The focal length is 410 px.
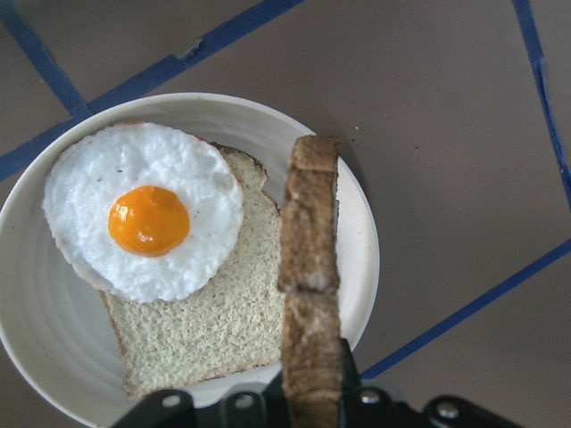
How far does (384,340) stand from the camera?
0.29 meters

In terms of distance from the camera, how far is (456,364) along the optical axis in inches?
12.11

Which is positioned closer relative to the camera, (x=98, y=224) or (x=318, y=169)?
(x=318, y=169)

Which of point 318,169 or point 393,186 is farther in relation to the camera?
point 393,186

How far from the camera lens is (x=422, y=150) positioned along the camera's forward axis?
0.823 ft

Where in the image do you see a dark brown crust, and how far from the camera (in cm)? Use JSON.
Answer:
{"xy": [310, 259], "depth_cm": 10.9}

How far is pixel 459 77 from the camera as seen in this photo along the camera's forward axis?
24.3cm

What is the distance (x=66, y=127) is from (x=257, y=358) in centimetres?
16.2

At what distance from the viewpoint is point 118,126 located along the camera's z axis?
18.8 cm

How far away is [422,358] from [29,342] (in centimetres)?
24.7

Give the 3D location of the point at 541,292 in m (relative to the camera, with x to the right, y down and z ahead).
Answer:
(0.188, 0.058, 0.306)

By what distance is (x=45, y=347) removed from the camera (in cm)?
21.6

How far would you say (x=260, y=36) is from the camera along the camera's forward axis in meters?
0.21

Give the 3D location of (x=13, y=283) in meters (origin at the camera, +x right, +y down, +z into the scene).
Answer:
(-0.132, 0.033, 0.199)

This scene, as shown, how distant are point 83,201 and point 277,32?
0.13 m

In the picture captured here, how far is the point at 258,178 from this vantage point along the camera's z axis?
8.48 inches

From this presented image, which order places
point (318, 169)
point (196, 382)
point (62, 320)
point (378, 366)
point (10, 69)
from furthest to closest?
point (378, 366)
point (196, 382)
point (62, 320)
point (10, 69)
point (318, 169)

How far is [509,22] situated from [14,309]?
30.9 centimetres
